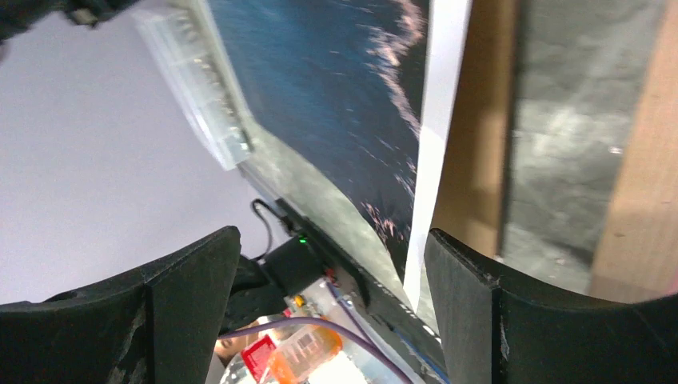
1. Could you work out the distance between the spot at pixel (60, 178) and the spot at pixel (124, 186)?
a: 51mm
b: 81mm
c: 31mm
b
2. Compute the depth of the spot at pixel (181, 272) in camera coordinates.
a: 142mm
b: 210mm
c: 96mm
c
3. Report the depth value at the spot at pixel (596, 118).
a: 93mm
b: 45mm
a
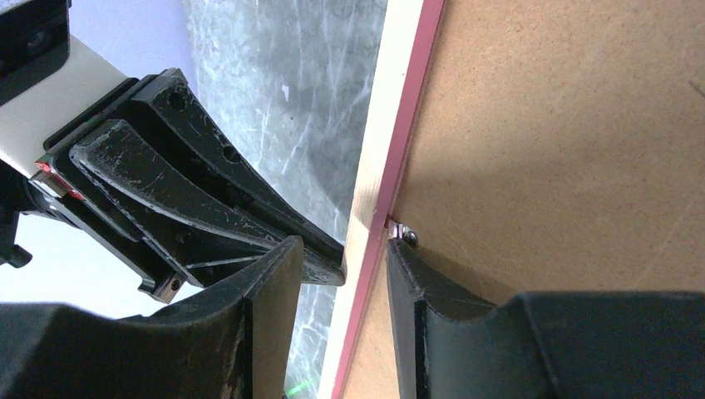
4. Could you work out the distance between the spot at pixel (452, 302) and the spot at pixel (620, 211)?
a: 43mm
b: 10mm
c: 21mm
a
5. Compute the depth of the spot at pixel (413, 272) in camera coordinates.
a: 59mm
b: 35mm
c: 169mm
d: 100mm
d
6. Report the depth value at the spot at pixel (189, 213).
a: 75mm
b: 151mm
b
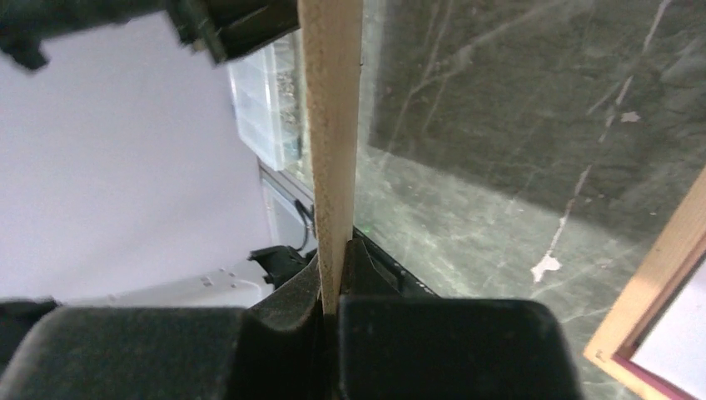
7. Could you work out the distance between the spot at pixel (682, 219) and the spot at pixel (445, 290)?
a: 477mm
b: 245mm
b
8. Compute the depth of the spot at pixel (648, 220) in camera coordinates.
a: 220mm
b: 112mm
a
9. Report the depth value at the spot at pixel (445, 290).
a: 949mm
b: 620mm
c: 404mm
d: 1454mm
c
